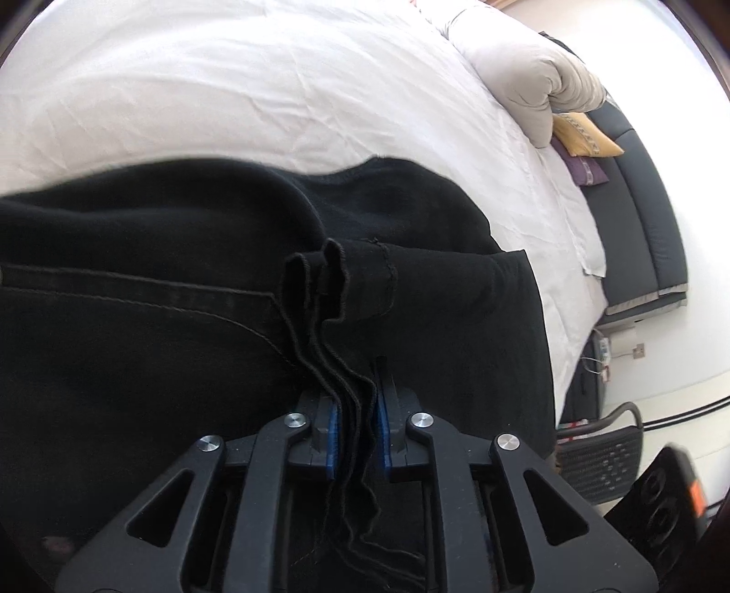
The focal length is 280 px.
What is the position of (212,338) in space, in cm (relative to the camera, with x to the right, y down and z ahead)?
(-6.5, 1.8, 11.2)

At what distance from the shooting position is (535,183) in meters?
0.713

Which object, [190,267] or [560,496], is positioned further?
[190,267]

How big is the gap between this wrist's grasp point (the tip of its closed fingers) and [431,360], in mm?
47

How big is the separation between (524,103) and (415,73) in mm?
578

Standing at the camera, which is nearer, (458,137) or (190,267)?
(190,267)

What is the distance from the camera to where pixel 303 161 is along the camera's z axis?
0.185 metres

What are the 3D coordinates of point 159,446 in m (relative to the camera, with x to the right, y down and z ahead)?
(-0.084, 0.063, 0.084)

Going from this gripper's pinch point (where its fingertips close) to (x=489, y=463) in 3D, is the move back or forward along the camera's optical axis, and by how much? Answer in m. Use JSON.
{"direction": "back", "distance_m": 0.069}

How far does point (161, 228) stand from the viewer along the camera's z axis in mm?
110

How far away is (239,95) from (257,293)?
16.8cm

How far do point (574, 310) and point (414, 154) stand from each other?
0.711 metres

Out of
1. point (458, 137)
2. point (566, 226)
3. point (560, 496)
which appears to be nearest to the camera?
point (560, 496)

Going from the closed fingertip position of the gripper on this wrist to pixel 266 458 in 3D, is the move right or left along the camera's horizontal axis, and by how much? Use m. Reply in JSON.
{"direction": "left", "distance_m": 0.023}

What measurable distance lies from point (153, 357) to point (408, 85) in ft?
1.578

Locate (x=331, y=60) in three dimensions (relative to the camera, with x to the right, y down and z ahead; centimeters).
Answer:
(-3.4, -28.9, 25.3)

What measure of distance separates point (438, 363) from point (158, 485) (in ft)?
0.485

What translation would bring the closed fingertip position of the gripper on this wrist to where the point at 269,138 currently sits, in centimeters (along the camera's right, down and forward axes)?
(-6.4, -14.8, 4.1)

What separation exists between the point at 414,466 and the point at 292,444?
0.034 m

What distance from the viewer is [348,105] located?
24.0 centimetres

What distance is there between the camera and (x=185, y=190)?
4.85 inches

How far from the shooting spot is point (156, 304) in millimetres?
103

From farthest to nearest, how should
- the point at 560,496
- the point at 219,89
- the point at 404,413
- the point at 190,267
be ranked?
the point at 219,89
the point at 190,267
the point at 404,413
the point at 560,496

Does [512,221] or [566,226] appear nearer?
[512,221]

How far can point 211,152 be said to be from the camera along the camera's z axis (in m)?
0.142

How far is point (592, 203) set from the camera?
1.109 meters

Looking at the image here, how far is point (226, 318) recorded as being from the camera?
0.118 metres
